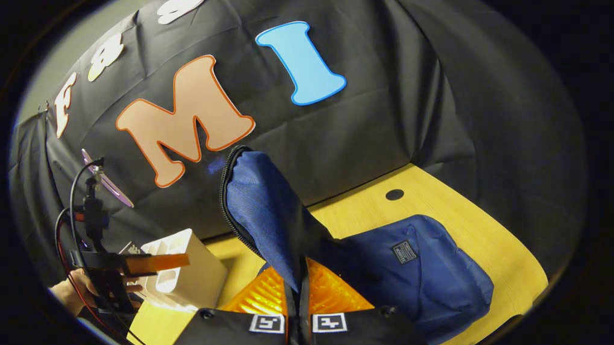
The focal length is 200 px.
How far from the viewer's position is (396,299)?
0.20 meters

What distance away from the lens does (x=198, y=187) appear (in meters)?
0.52

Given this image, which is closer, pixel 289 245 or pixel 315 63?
pixel 289 245

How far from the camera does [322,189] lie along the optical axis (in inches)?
22.95

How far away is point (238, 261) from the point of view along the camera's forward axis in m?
0.51

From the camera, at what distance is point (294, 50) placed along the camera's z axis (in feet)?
1.38

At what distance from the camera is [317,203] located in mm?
625

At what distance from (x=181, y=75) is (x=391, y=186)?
718mm

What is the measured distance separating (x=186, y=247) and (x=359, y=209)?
18.99 inches

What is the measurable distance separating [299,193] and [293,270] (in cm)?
47.9

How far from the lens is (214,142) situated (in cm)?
46.9

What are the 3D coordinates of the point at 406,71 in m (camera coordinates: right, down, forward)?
(0.307, -0.355, 0.463)

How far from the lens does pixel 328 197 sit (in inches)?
24.05

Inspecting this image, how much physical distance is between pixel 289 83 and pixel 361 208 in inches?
16.96

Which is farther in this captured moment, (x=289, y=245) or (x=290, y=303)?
(x=289, y=245)

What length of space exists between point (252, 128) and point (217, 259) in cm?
43.6

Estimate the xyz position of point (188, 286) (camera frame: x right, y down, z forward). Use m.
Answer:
(-0.277, 0.302, 0.312)

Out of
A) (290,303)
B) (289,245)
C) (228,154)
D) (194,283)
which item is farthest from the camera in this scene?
(228,154)

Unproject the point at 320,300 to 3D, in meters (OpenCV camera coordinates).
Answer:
(0.008, 0.075, 0.080)

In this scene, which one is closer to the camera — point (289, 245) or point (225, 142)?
point (289, 245)

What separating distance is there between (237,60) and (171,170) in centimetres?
40.5

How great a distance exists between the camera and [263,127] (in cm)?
47.8

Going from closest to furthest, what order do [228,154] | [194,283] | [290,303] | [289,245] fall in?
[290,303]
[289,245]
[194,283]
[228,154]
